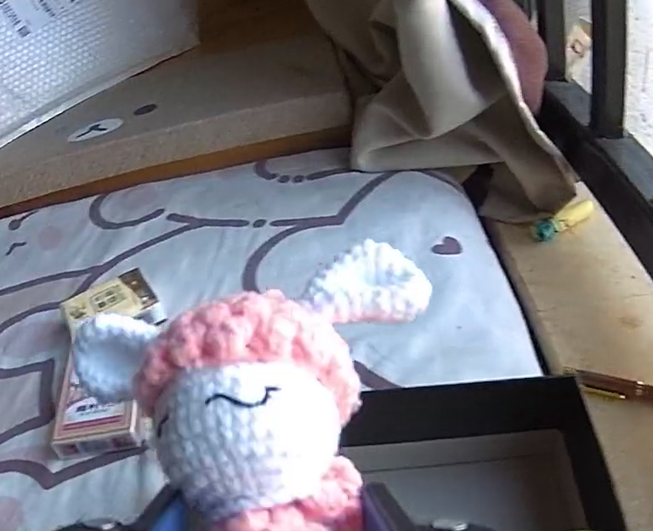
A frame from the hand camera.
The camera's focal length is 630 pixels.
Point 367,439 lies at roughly 33.3 centimetres from the camera.
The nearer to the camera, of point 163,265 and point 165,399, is point 165,399.
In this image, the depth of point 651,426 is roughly 40.1 centimetres.
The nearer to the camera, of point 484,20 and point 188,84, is point 484,20.
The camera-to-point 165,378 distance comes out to 12.6 centimetres.
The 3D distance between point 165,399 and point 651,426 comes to 39.5 centimetres.
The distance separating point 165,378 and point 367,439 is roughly 22.5 centimetres.
